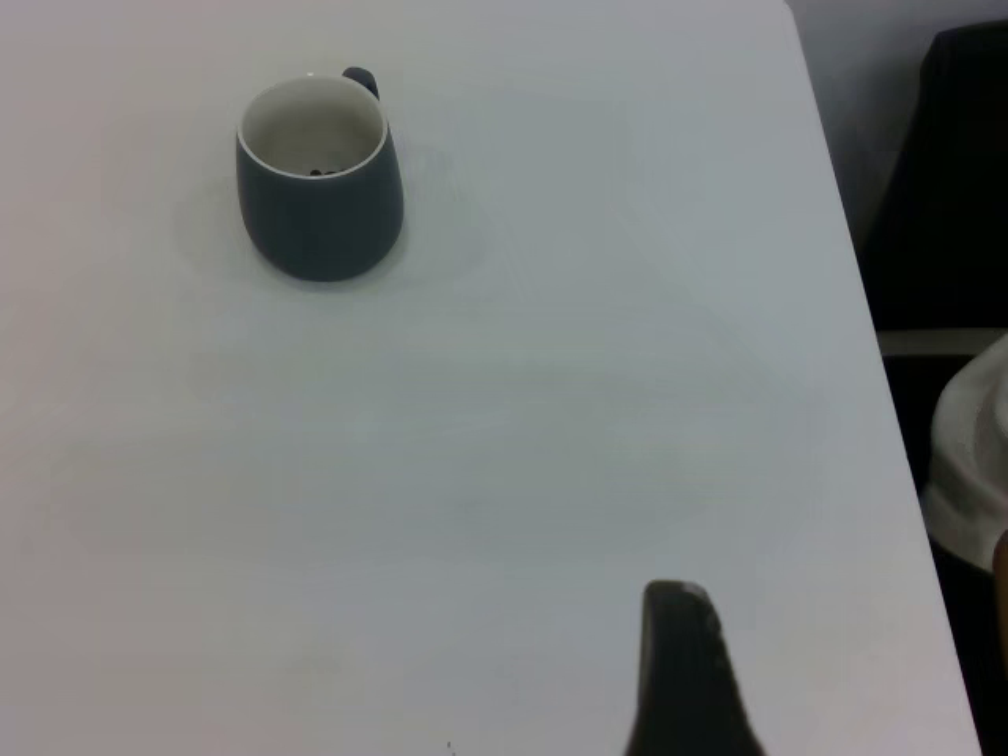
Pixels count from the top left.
the grey cup_width	8.9 centimeters.
